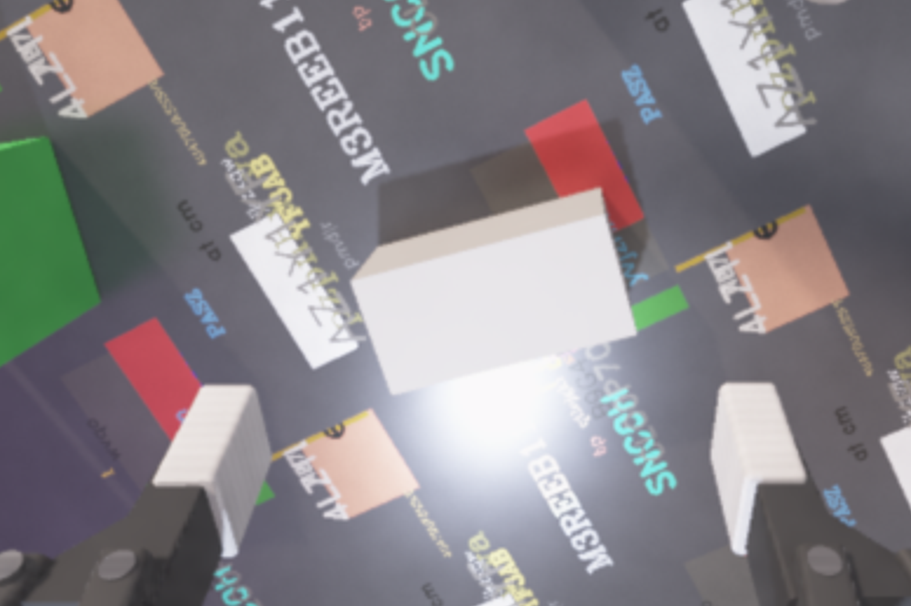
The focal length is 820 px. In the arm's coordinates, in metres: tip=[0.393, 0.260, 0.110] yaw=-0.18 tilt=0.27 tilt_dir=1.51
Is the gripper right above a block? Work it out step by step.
Block: pixel (496, 292)
Spot straight below the gripper: (521, 264)
Gap right in the image ~ -0.007 m
Gap up in the image ~ -0.009 m
Image right, in the arm's axes = (cos(yaw), sin(yaw)) = (cos(-0.18), sin(-0.18)) = (0.984, -0.179)
Image up, in the arm's axes = (-sin(yaw), cos(yaw)) = (0.179, 0.984)
Move = gap right * image right + gap up * image up = -0.007 * (0.984, -0.179) + (-0.009) * (0.179, 0.984) = (-0.008, -0.008) m
Goal = tip + move = (0.393, 0.260) + (-0.008, -0.008) = (0.385, 0.252) m
Length of the move = sqrt((-0.008)**2 + (-0.008)**2) = 0.011 m
Lined up (within 0.02 m)? 0.011 < 0.02, so yes
